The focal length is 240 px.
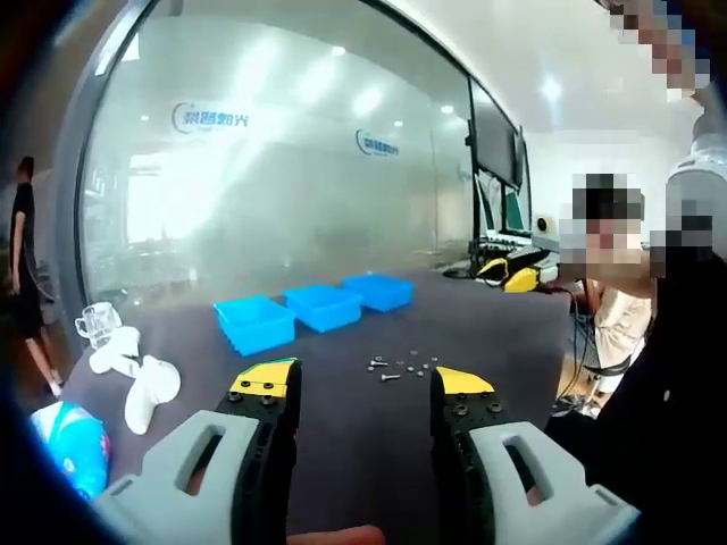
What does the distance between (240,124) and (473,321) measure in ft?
2.589

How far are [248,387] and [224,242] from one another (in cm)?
61.1

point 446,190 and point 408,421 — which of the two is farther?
point 446,190

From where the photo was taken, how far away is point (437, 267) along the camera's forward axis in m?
1.105

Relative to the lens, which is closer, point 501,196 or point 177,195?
point 177,195

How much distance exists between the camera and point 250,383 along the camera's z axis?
77 mm

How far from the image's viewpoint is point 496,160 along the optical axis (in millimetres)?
852

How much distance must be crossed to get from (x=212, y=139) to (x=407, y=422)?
0.741m

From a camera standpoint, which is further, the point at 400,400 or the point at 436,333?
the point at 436,333

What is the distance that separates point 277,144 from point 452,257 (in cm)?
114.2

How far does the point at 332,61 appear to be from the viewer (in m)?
0.678

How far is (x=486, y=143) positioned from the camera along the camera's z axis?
769 millimetres

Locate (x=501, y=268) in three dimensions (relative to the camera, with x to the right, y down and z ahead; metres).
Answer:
(0.212, 0.007, 0.345)

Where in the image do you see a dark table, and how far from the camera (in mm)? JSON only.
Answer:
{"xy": [341, 453], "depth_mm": 170}

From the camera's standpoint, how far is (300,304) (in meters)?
0.467

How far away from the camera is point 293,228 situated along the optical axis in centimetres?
70.8

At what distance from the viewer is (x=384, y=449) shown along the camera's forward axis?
17.6cm

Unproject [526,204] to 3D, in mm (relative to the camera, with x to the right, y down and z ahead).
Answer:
(2116, -797, 2671)
